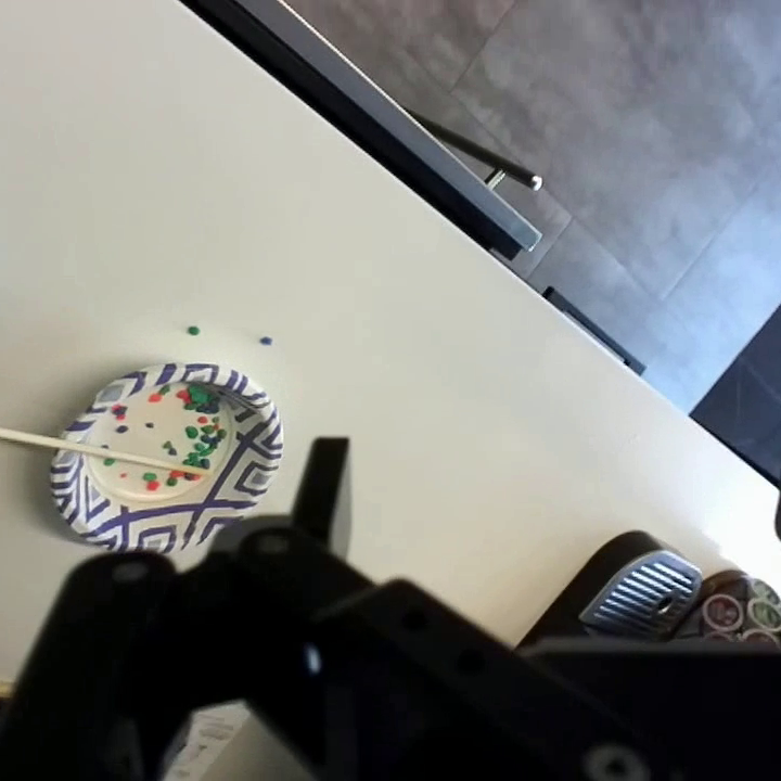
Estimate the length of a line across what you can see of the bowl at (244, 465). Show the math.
Physical size: about 14.7 cm
Edges: (71, 528), (258, 387)
Size in the image = sqrt((258 - 71)^2 + (528 - 387)^2) = 234 px
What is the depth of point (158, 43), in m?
0.417
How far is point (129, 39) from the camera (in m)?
0.409
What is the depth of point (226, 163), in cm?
46.7
